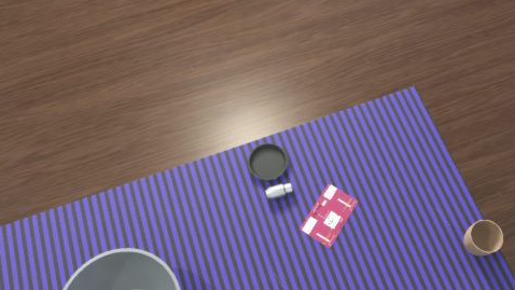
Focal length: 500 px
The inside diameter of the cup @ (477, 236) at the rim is 2 inches.
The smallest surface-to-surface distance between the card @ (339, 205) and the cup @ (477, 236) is 7 inches.
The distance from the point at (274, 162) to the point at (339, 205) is 5 inches.
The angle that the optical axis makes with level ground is 67°.
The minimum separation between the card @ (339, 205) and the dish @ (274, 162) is 3 inches.
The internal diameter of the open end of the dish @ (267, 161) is 2 inches.
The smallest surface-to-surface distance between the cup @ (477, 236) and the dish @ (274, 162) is 11 inches.
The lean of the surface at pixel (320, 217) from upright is 90°.
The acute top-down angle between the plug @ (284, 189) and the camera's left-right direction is 15°.
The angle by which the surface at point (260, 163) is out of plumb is 90°.
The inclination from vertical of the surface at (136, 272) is 40°.
